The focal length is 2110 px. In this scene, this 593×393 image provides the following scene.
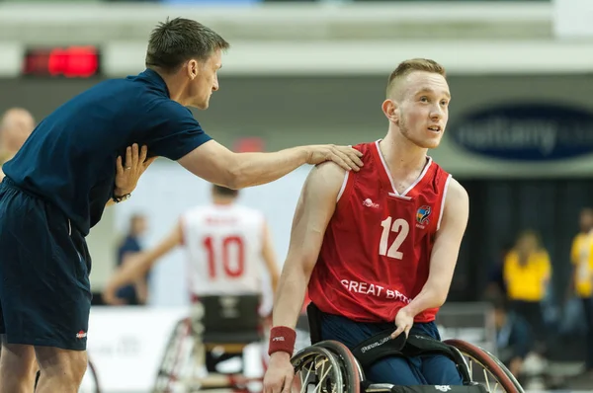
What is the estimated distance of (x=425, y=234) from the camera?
768cm

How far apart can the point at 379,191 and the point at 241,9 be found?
1859 centimetres

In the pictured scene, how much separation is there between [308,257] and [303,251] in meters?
0.03

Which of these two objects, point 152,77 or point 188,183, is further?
point 188,183

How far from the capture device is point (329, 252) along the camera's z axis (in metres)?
7.75

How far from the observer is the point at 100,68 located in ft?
80.3

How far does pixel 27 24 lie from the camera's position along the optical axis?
26406mm

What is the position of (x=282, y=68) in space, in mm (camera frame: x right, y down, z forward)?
(-174, -1556, 25719)

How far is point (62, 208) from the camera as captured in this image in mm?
7105

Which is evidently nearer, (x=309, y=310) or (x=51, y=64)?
(x=309, y=310)

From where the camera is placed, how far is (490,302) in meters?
25.5

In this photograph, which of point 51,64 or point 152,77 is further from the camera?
point 51,64

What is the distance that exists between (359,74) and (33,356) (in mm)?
18154

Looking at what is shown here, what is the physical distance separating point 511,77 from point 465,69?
1655 mm

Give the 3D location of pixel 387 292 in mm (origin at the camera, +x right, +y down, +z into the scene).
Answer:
(325, 342, 7516)

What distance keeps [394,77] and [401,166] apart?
0.33 meters

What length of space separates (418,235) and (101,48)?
18300mm

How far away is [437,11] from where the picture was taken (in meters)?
26.0

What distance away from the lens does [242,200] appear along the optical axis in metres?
26.7

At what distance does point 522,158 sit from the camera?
27.1 m

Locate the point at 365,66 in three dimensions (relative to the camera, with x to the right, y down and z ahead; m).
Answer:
(0.83, -1.57, 25.47)
